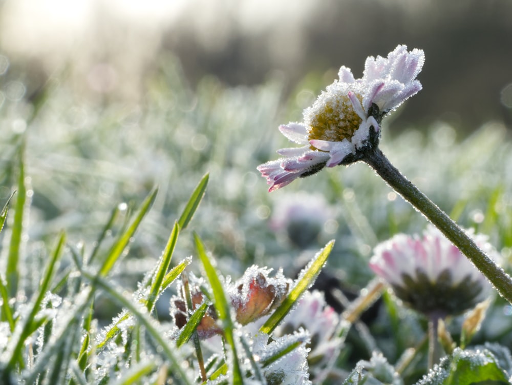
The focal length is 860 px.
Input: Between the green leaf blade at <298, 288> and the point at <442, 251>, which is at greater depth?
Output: the point at <442, 251>
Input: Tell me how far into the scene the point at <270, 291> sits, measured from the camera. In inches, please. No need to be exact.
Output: about 4 inches
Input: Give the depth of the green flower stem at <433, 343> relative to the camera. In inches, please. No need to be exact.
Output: about 5 inches
